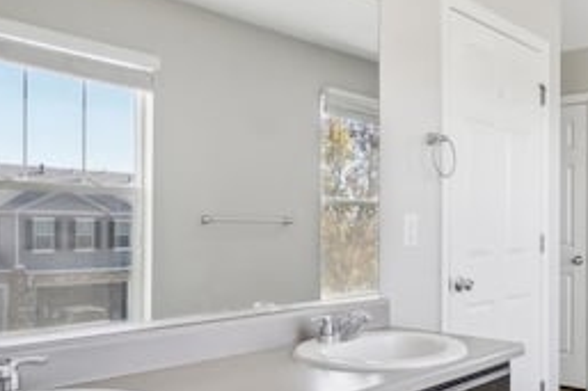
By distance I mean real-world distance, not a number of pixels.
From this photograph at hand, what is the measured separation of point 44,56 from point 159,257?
519 mm

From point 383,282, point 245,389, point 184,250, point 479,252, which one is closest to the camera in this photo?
point 245,389

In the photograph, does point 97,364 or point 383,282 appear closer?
point 97,364

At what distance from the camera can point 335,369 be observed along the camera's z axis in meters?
1.60

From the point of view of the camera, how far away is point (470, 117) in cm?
267

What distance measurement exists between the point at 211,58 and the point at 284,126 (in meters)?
0.30

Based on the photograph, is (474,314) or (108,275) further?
(474,314)

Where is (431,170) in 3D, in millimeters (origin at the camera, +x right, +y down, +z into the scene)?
(546, -96, 2484)

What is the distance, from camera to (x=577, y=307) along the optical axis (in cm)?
418

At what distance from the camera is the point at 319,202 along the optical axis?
6.90ft

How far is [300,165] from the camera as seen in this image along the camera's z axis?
2.06m

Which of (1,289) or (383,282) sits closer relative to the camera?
(1,289)

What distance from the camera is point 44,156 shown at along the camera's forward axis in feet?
5.20

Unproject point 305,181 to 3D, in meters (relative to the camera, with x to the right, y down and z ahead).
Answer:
(0.05, -0.04, 2.07)

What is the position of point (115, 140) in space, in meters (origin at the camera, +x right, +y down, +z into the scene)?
(-0.40, -0.12, 1.70)

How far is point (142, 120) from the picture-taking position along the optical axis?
5.73 ft

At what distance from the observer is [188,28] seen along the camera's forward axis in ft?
6.09

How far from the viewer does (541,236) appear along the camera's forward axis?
10.1ft

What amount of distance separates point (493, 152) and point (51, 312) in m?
1.93

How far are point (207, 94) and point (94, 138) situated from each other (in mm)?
337

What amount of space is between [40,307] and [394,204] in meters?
1.21

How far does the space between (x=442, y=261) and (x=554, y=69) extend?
139 centimetres

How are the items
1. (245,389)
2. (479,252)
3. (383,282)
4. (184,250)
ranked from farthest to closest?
1. (479,252)
2. (383,282)
3. (184,250)
4. (245,389)
